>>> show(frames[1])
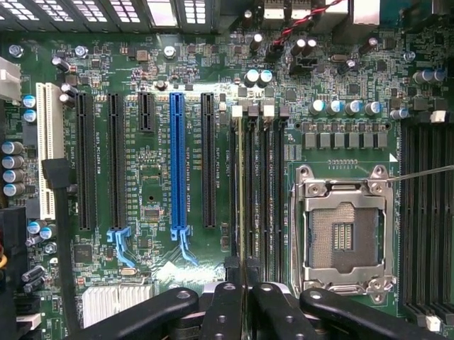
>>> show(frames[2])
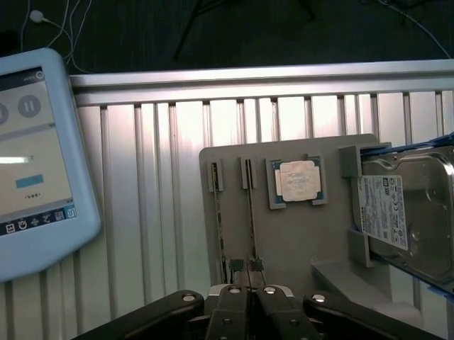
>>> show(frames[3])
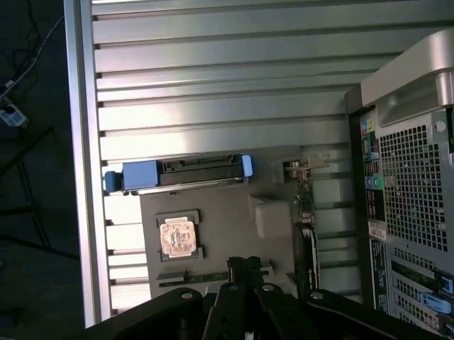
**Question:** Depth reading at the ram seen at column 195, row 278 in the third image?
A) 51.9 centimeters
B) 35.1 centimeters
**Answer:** B)

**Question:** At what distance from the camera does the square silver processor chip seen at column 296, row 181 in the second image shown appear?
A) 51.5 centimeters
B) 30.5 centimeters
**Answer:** B)

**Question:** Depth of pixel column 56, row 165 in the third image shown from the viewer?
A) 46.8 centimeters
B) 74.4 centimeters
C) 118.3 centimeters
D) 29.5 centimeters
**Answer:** C)

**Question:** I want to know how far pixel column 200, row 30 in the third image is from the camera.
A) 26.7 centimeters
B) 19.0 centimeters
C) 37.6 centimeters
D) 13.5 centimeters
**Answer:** C)

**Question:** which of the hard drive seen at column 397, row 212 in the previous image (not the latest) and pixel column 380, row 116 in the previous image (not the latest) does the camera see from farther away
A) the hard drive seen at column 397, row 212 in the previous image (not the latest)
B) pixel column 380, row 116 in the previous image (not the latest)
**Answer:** B)

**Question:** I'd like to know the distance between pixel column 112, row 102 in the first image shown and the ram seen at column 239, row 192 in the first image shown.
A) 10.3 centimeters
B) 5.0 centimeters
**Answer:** A)

